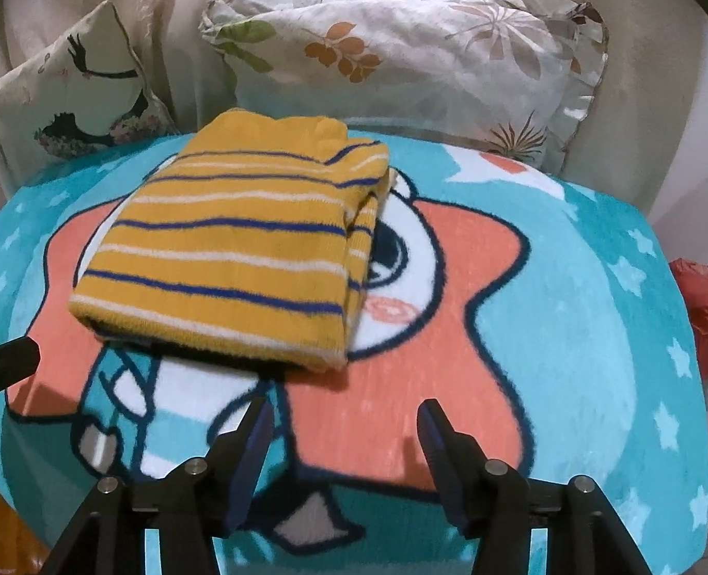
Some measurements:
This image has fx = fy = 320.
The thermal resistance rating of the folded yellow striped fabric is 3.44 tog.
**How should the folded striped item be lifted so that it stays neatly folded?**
Support it from underneath, keeping it level

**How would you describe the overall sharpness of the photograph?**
Slightly soft and grainy

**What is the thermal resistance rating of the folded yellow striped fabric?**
The folded yellow striped fabric has a thermal resistance rating of 3.44 tog.

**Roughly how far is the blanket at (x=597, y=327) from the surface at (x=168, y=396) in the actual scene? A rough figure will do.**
33 cm

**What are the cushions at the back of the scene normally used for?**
Resting or supporting the head or back

